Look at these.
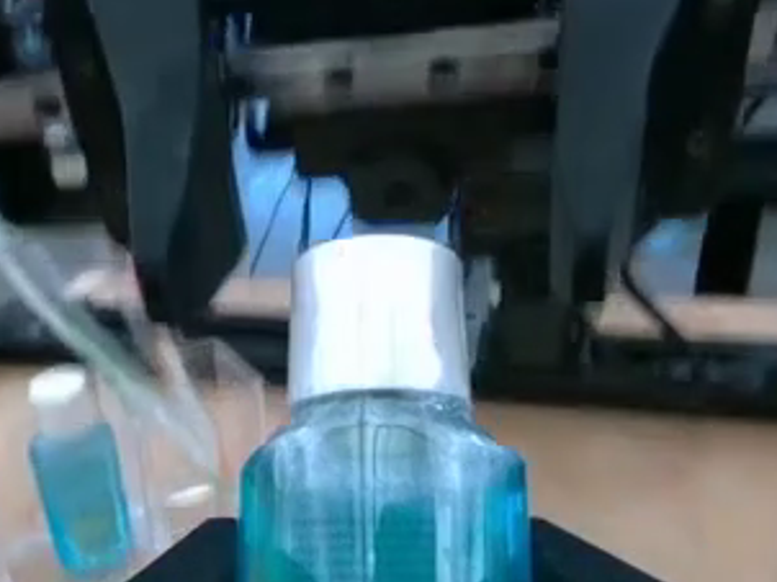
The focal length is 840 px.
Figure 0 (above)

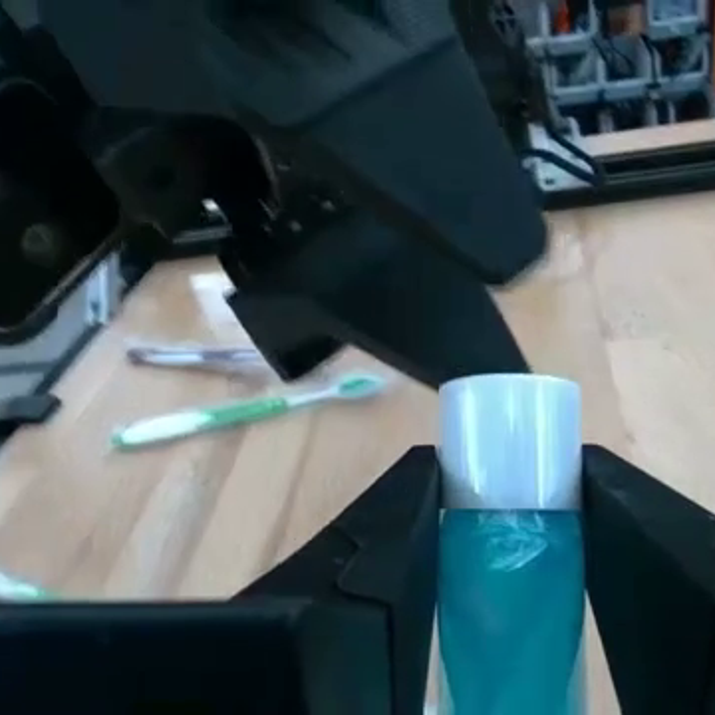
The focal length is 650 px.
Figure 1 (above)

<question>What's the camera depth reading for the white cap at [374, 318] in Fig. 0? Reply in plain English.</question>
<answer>From where the picture was taken, the white cap at [374, 318] in Fig. 0 is about 9.8 cm away.</answer>
